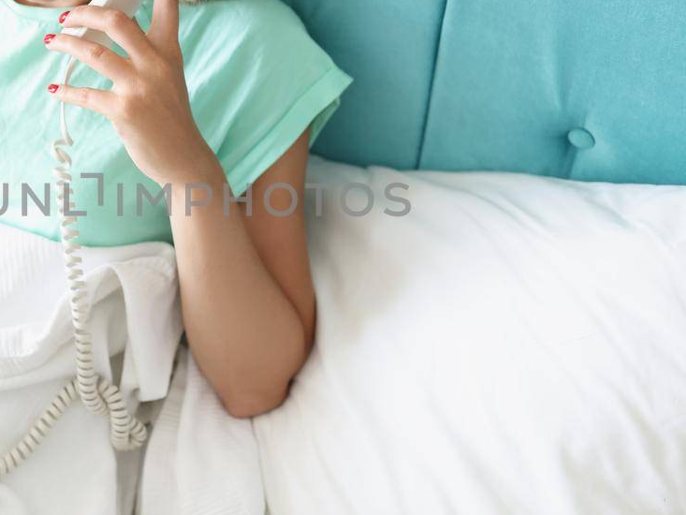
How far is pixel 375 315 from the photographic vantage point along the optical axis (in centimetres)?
112

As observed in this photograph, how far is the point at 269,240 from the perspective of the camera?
1.14 metres

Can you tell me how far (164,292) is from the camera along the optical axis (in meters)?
1.15

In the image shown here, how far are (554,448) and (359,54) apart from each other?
0.44 meters

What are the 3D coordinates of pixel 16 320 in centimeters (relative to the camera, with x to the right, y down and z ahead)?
(-33, 6, 112)

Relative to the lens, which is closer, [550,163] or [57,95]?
[57,95]

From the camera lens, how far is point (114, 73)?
98 centimetres

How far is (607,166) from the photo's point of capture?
3.75ft

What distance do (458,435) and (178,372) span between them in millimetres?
323

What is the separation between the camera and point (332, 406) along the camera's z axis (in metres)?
1.12

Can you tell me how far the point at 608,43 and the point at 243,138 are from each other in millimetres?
347

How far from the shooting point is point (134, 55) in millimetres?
988

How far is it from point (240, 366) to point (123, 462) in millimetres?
177

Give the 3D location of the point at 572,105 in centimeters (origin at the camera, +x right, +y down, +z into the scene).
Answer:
(21, -14, 111)

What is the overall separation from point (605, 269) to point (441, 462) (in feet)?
0.74

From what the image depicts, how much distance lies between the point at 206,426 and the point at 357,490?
174mm

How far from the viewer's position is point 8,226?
116 cm

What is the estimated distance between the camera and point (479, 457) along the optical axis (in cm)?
105

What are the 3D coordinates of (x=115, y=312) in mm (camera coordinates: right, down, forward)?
(-231, 56, 1147)
